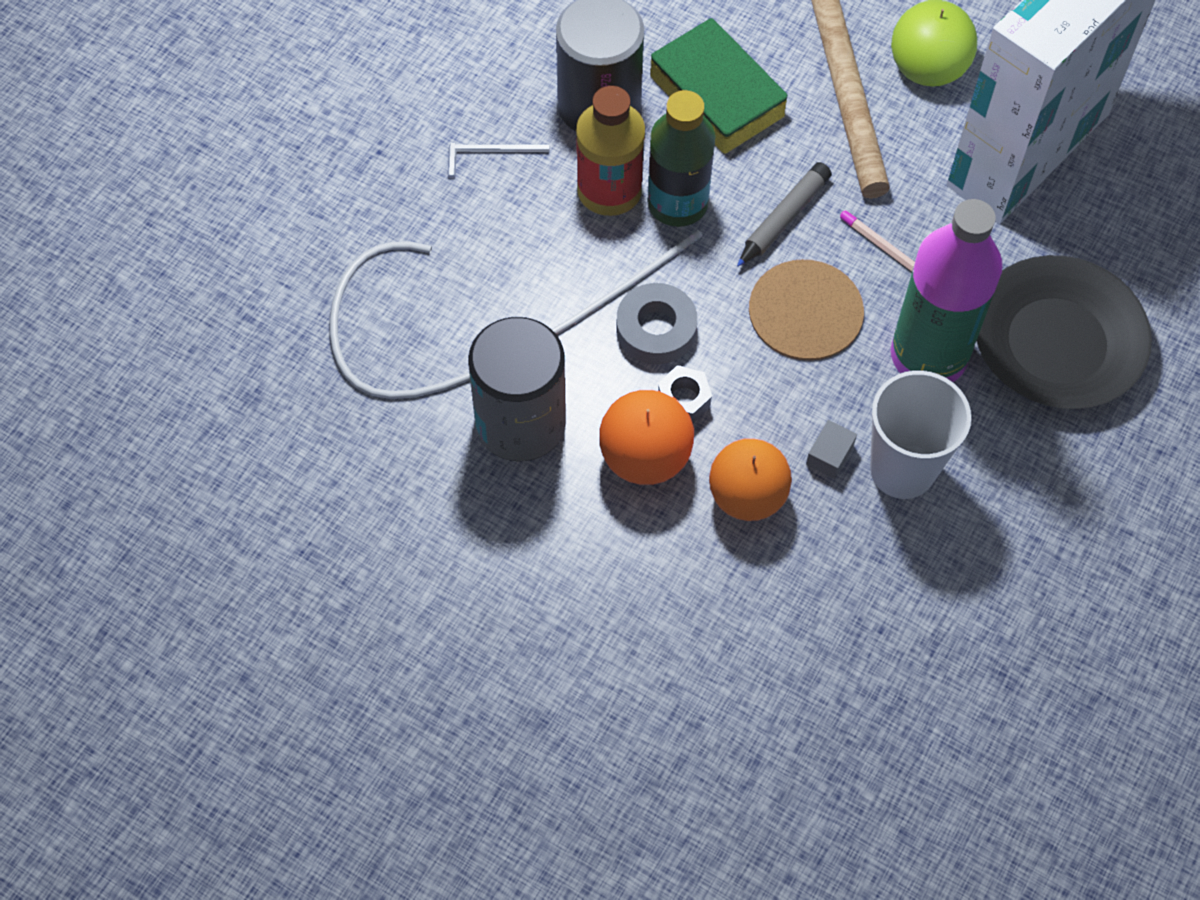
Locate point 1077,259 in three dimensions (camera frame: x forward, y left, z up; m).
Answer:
(1.577, -0.399, 0.159)

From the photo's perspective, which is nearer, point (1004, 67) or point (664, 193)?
point (1004, 67)

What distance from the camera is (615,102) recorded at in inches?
59.84

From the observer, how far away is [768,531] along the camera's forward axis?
1487 millimetres

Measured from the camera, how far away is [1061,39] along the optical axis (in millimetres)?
1440

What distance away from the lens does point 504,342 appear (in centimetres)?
143.5

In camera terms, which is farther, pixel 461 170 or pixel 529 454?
pixel 461 170

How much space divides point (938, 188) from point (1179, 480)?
0.327 metres

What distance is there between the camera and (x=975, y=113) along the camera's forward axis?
5.035 ft

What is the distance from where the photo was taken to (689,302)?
61.34 inches

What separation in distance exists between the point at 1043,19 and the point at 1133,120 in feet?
0.845

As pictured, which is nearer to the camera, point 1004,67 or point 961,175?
point 1004,67

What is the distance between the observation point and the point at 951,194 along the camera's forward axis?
1631 mm

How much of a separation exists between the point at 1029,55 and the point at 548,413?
1.499ft

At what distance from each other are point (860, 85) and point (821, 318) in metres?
0.231

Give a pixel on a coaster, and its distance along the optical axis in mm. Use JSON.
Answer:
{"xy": [806, 309], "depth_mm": 1573}

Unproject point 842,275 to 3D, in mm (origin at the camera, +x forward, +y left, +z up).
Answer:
(1588, -204, 147)

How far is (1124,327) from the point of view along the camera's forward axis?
5.113ft

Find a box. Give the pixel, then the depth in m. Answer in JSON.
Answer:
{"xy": [1042, 93], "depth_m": 1.457}
